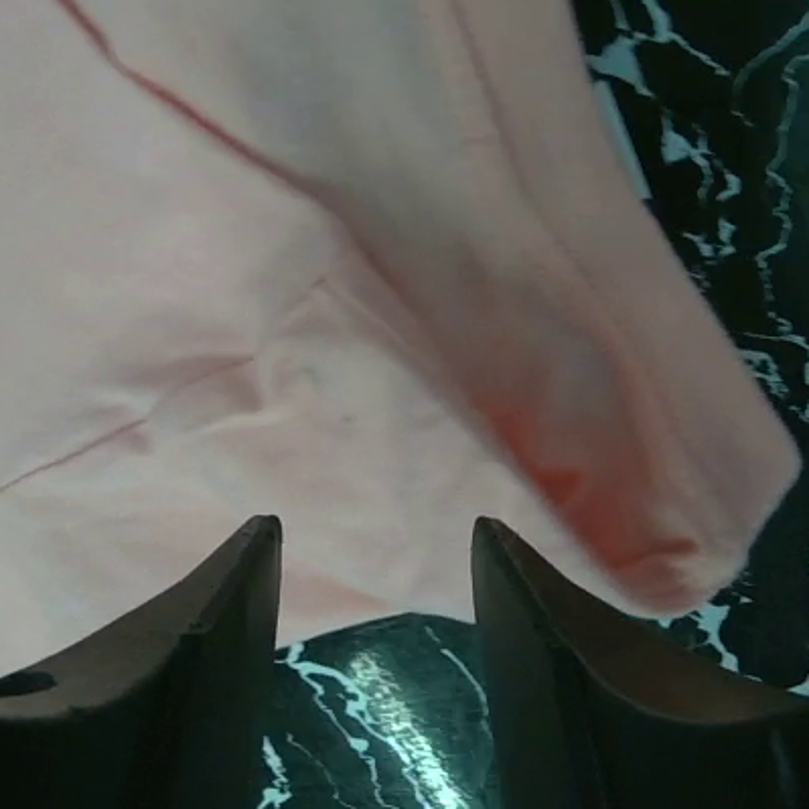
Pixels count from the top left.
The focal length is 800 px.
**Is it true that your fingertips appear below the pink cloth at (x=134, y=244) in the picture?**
Yes.

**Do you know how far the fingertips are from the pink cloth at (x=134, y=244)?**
Measured at the fingertips, my distance to the pink cloth is 10.3 centimetres.

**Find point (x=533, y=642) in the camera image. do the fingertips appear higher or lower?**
The fingertips are higher in the camera image.

